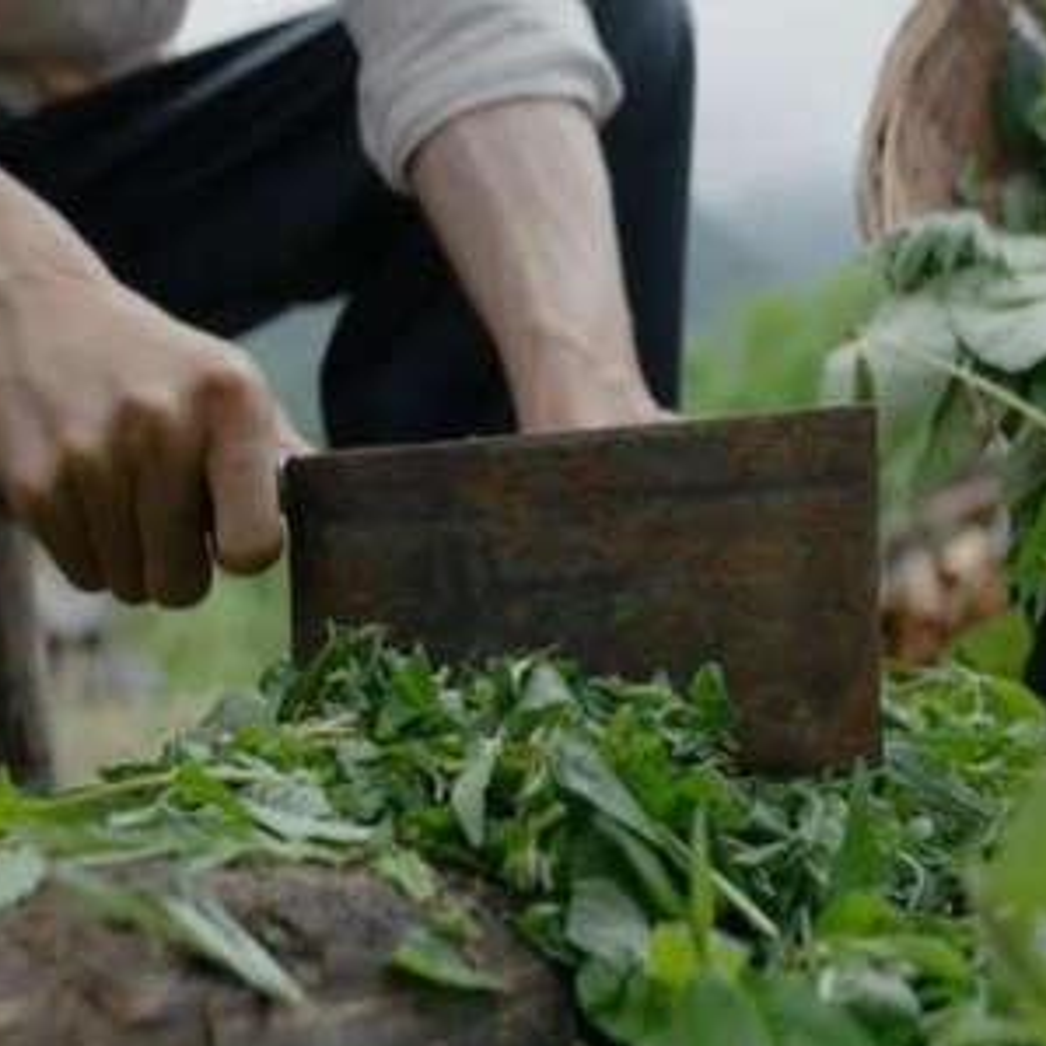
what is distance of the cleaver at (620, 561) to the camera
I need it in centimetres. 109cm from the camera.
